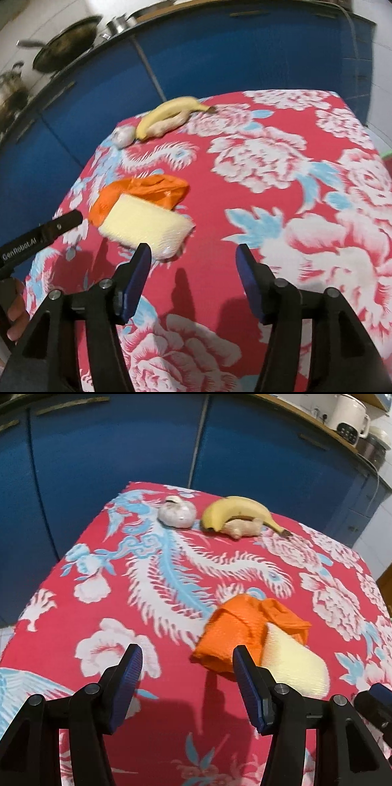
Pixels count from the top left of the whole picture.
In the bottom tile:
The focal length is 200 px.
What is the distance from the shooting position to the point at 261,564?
10.53 inches

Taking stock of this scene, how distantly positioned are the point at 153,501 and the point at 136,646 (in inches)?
11.22

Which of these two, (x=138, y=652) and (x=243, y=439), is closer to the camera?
(x=138, y=652)

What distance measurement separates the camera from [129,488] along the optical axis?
35.8cm

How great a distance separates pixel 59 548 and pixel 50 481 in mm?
205

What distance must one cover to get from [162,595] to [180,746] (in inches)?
5.58

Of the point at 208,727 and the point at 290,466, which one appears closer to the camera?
the point at 208,727

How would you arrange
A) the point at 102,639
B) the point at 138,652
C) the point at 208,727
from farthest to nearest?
the point at 102,639 > the point at 208,727 > the point at 138,652

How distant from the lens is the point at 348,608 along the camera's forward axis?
253 millimetres

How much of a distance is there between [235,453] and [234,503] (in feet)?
0.830

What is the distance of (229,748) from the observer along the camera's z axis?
12.3 cm

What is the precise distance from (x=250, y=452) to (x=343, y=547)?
33.7 cm

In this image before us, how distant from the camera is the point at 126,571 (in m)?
0.216

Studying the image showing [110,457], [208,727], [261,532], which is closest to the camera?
[208,727]

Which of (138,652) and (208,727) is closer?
(138,652)

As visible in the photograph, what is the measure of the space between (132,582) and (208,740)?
0.548ft

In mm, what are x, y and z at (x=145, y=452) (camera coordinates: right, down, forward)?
(-110, -309, 374)

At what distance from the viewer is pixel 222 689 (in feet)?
0.511

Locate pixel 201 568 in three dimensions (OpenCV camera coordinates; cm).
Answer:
(0.6, -2.5, 24.0)

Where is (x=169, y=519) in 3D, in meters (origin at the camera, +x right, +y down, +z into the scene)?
(-0.036, -0.096, 0.266)

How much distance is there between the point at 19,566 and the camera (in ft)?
1.405

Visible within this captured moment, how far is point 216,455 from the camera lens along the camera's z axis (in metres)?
0.431

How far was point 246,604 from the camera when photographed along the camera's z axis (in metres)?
0.170
